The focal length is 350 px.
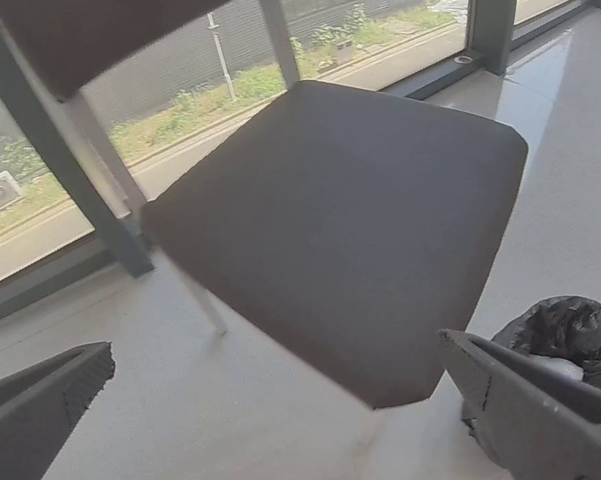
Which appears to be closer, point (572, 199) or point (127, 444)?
point (127, 444)

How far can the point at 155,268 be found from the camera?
88.9cm

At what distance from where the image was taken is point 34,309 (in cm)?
83.5

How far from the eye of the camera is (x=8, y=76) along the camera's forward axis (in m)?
0.408

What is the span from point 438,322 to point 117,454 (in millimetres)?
695

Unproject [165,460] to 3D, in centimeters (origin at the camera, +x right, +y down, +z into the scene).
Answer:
(-25.0, 44.2, 61.8)

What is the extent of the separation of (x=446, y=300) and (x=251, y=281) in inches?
6.82

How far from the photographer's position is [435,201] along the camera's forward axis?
351mm

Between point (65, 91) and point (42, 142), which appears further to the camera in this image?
point (42, 142)

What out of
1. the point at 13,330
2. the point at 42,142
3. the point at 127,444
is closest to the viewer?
the point at 42,142

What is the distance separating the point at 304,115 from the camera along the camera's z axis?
468 mm

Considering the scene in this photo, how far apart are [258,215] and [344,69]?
0.824 meters

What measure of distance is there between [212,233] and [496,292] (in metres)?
0.664

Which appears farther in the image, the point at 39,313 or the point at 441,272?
the point at 39,313

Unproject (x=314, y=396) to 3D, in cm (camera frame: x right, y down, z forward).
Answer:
(3.0, 30.7, 67.6)

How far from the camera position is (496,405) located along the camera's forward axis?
0.076 meters

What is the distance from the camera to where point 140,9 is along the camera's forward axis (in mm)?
290

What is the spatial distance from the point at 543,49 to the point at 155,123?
1.719m

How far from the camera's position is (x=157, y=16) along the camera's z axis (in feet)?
1.015

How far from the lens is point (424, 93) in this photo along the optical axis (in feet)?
3.813

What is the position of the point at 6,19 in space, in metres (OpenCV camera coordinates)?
(-0.263, -0.186, 0.206)

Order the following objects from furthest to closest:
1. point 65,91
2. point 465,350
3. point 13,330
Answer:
point 13,330 > point 65,91 > point 465,350

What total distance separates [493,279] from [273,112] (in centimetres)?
62.5
